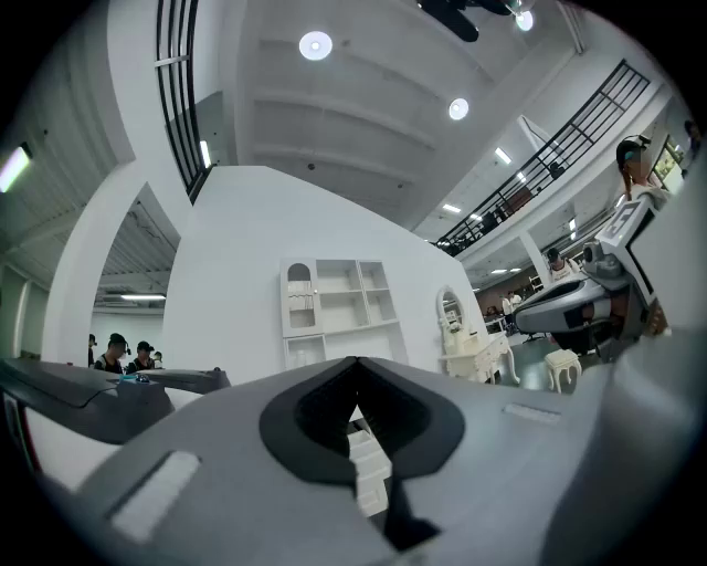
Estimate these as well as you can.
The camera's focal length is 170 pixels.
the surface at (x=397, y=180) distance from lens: 4.7 m
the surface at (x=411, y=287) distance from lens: 2.0 m
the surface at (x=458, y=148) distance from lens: 3.3 m
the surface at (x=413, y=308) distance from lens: 1.8 m
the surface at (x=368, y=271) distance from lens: 1.8 m
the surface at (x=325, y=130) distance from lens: 3.1 m
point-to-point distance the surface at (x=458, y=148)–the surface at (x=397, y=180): 2.0 m
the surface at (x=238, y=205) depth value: 1.6 m
